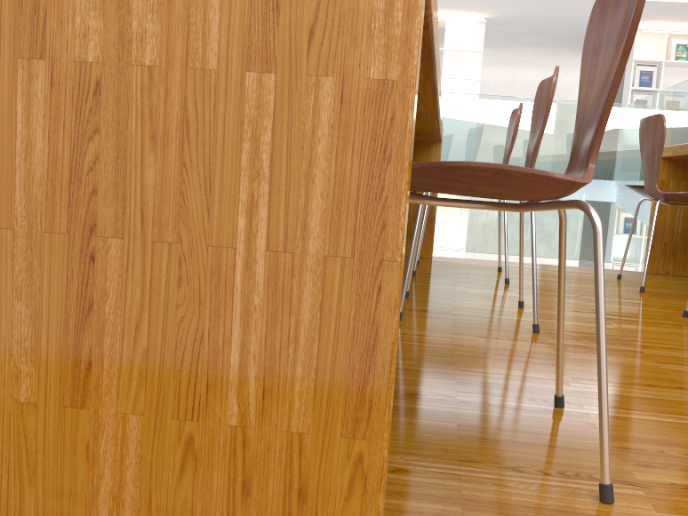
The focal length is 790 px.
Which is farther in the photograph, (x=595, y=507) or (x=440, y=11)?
(x=440, y=11)

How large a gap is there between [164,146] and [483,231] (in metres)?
3.33

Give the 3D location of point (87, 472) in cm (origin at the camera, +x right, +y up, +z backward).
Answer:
(-22, -19, -69)

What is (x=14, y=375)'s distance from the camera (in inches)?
27.0

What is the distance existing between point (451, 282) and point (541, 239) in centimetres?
110

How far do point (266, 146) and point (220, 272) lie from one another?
0.11m

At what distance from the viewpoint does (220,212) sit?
2.13 ft

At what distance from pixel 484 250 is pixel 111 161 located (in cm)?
334

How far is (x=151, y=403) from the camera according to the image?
67 cm

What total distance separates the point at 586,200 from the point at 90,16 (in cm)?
347

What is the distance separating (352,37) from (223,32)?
0.10m

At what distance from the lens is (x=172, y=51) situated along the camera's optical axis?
2.10ft

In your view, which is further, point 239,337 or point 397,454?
point 397,454

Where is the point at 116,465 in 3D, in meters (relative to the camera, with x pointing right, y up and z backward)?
(-0.20, -0.18, -0.68)

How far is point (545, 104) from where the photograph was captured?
2201mm

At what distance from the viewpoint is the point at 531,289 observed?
292 centimetres

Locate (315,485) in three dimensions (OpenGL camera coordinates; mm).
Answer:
(-24, -191, -660)

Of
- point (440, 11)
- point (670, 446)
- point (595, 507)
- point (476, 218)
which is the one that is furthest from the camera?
point (440, 11)

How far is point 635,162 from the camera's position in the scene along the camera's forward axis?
3800 millimetres

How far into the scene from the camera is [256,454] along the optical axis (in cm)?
66

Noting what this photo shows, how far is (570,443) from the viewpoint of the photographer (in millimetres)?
1179

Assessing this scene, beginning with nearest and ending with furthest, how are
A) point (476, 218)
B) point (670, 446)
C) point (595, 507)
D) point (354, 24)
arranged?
point (354, 24) → point (595, 507) → point (670, 446) → point (476, 218)

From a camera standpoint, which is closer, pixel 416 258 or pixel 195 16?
pixel 195 16
